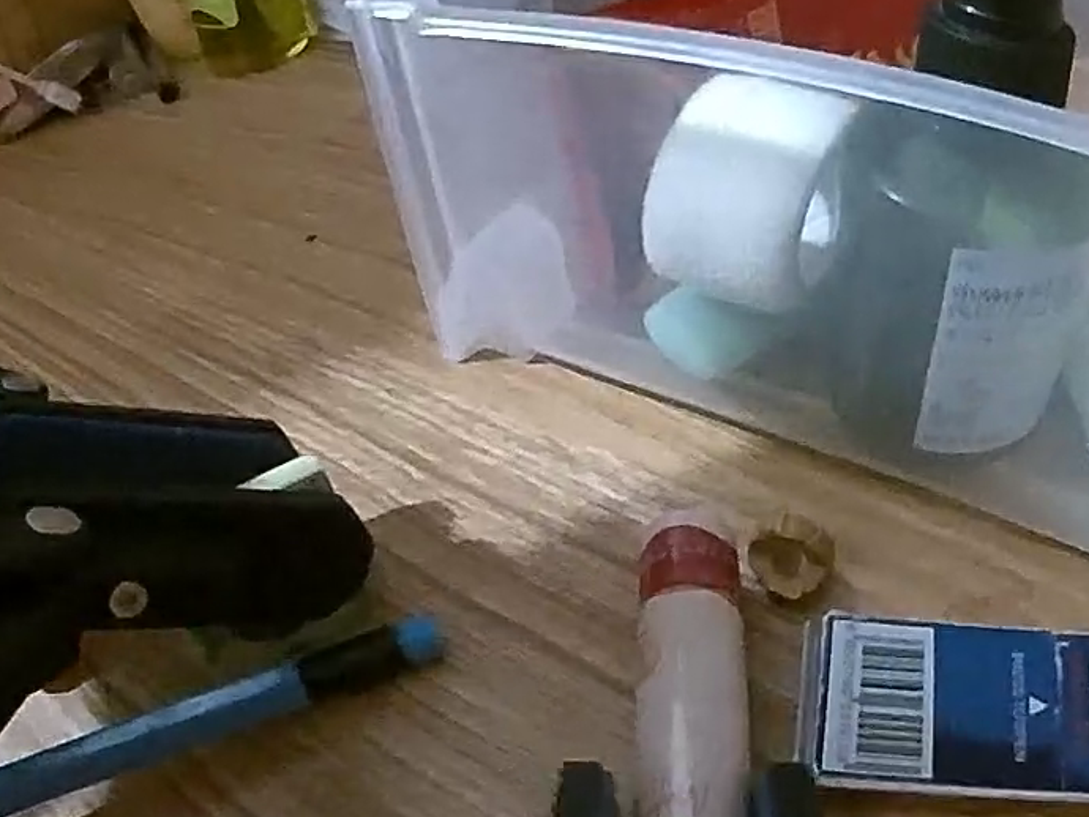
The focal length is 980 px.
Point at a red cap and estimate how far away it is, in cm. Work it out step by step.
Pixel: (690, 565)
Edges: (639, 556), (737, 553)
Size in the image = √((737 − 639)² + (556 − 553)²) = 98 px
True size ≈ 1.4 cm
Depth = focal length × true size / size in the image = 980 × 1.4 / 98 = 14.0 cm
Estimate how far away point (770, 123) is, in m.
0.118
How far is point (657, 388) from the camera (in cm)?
17.9
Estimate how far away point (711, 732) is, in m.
0.124
